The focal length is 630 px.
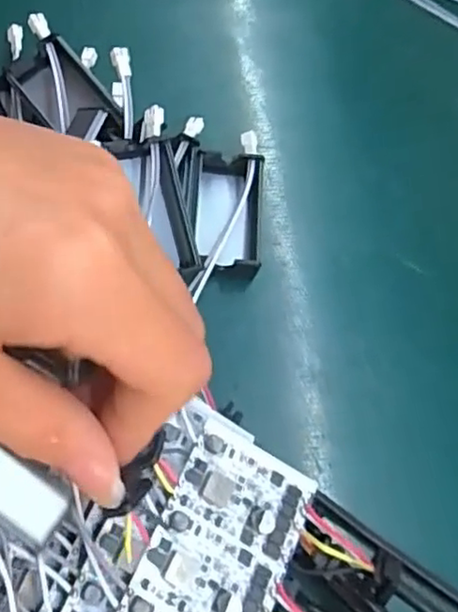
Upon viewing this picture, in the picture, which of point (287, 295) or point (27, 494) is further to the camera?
point (287, 295)

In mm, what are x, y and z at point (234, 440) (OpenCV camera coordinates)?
(0, 41, 212)

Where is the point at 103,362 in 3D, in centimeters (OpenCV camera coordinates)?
(-2.7, 1.2, 13.6)

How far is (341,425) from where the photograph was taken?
0.26 metres

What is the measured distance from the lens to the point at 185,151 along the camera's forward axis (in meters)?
0.27

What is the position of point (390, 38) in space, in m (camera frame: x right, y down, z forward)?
(0.084, -0.141, 0.324)

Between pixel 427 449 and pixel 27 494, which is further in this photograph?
pixel 427 449

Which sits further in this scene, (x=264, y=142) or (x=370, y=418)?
(x=264, y=142)

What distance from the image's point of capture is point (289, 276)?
275 millimetres

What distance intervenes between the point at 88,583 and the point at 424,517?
0.419 ft

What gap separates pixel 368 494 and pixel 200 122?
16.6 cm

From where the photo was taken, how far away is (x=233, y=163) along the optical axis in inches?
11.05

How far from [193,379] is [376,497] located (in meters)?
0.13

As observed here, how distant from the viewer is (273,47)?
12.28 inches

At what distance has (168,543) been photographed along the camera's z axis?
0.644 feet

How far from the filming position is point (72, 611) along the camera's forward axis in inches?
7.40

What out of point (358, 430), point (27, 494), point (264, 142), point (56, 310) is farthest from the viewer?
point (264, 142)

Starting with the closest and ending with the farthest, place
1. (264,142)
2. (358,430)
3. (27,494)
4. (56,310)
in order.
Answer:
(56,310) → (27,494) → (358,430) → (264,142)

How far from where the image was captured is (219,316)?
0.27m

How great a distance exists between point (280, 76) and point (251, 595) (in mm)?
226

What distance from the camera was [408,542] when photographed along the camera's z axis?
25.0 cm

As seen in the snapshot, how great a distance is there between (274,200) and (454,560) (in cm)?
15.1

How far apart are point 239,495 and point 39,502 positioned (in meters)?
0.07
